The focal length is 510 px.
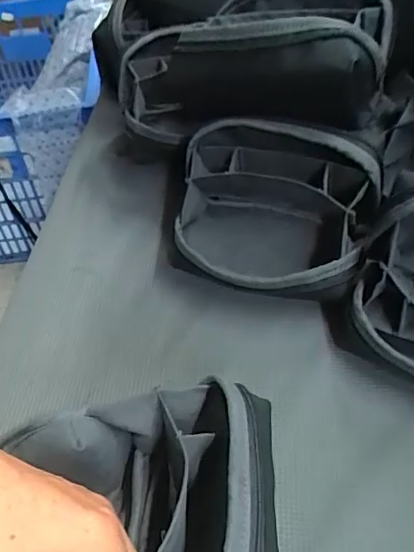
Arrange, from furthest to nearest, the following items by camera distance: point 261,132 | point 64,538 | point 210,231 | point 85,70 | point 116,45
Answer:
point 85,70
point 116,45
point 210,231
point 261,132
point 64,538

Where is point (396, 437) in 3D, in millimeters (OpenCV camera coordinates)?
(135, 116, 362)

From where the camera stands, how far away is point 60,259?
0.50 metres

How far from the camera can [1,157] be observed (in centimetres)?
154.2

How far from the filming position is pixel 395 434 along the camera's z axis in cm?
36.3

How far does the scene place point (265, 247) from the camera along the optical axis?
49.1 cm

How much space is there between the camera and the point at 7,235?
1745 mm

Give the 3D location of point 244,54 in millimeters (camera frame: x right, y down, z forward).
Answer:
(28, -167, 405)

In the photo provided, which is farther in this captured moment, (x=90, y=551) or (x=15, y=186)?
(x=15, y=186)

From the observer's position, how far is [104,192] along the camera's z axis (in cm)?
58.9

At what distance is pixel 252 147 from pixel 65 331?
229 millimetres

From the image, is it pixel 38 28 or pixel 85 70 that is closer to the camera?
pixel 85 70

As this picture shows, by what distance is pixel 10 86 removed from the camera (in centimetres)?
254.3

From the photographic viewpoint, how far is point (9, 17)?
2359 mm

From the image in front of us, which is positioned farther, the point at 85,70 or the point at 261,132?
the point at 85,70

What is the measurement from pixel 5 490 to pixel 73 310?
0.28 metres

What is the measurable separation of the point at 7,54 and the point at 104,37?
2092mm

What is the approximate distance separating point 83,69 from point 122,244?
5.032 feet

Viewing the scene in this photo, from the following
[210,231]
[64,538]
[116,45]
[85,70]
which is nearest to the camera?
[64,538]

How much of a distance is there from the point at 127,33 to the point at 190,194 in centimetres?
33.5

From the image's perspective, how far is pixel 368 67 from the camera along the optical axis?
392 millimetres

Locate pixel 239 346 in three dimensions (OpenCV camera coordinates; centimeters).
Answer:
(2.7, 6.0, 42.9)

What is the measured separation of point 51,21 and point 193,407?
2.40 meters
